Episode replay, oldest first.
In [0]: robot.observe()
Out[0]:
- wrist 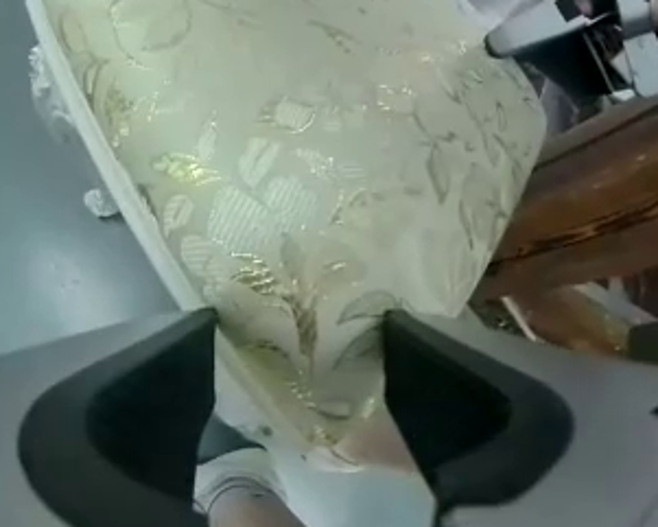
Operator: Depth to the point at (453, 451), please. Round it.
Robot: around 0.07 meters
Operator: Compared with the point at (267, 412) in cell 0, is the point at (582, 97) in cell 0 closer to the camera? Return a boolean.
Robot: false
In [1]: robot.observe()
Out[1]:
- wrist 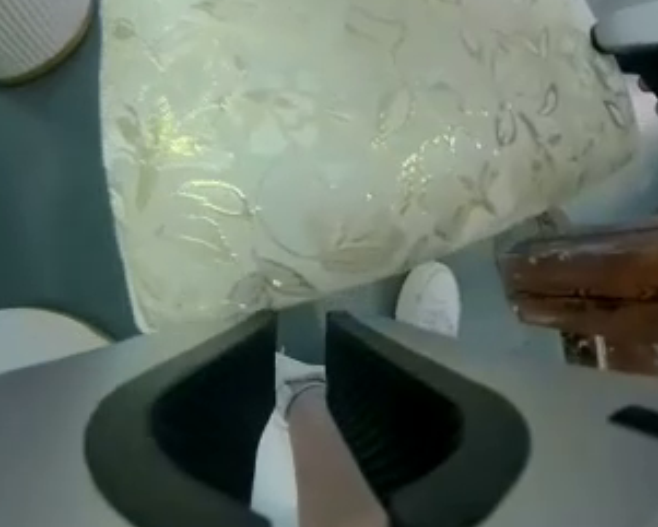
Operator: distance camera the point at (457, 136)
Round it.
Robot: around 0.13 meters
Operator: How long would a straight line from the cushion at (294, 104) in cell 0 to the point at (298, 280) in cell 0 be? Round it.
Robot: around 0.06 meters
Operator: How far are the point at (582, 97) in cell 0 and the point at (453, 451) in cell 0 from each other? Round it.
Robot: around 0.28 meters
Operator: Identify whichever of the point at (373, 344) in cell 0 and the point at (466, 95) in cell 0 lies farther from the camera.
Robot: the point at (466, 95) in cell 0
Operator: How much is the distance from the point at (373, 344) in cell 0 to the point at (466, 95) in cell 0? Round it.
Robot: around 0.15 meters
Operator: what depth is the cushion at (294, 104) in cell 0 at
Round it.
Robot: around 0.11 meters
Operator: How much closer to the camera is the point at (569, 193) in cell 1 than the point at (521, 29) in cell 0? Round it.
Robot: 0.03 meters
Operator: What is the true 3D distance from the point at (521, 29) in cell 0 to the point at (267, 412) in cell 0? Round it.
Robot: around 0.27 meters
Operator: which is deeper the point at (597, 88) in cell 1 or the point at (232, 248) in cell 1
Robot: the point at (597, 88) in cell 1
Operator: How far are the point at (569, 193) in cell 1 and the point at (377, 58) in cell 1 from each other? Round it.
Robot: around 0.12 meters
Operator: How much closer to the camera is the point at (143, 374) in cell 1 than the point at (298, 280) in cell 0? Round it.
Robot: 0.03 meters
